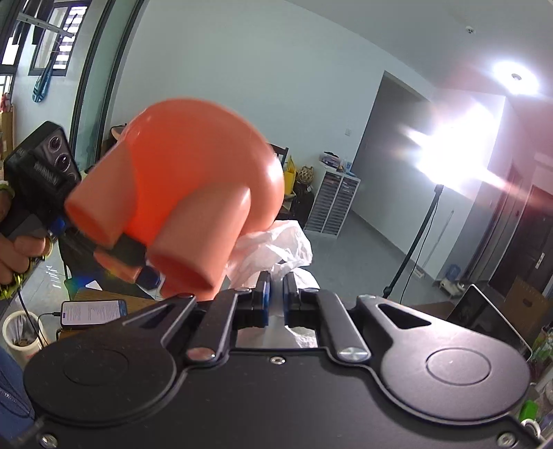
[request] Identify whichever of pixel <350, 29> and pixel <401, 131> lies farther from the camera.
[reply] pixel <401, 131>
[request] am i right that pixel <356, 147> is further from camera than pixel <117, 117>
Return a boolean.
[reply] true
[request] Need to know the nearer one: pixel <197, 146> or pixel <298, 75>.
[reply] pixel <197, 146>
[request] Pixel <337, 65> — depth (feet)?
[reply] 9.5
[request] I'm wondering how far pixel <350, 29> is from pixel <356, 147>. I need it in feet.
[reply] 5.7
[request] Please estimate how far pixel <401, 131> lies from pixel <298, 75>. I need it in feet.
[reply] 6.6
